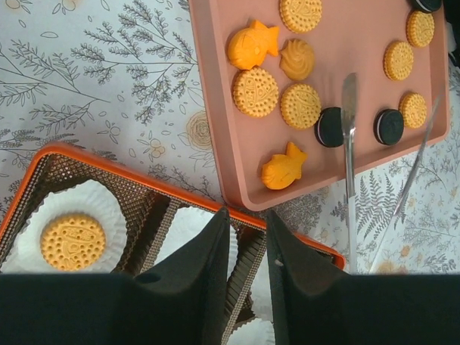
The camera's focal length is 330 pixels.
> If this photo were cut into a left photo and a right photo, which one, right or left, would the pink tray @ (x=366, y=11) mostly fit into?
A: right
B: left
A
> Should someone behind the camera, looking the same way, grab the pink tray @ (x=366, y=11) with their left or right hand if they want to reach across their body?
A: right
B: left
B
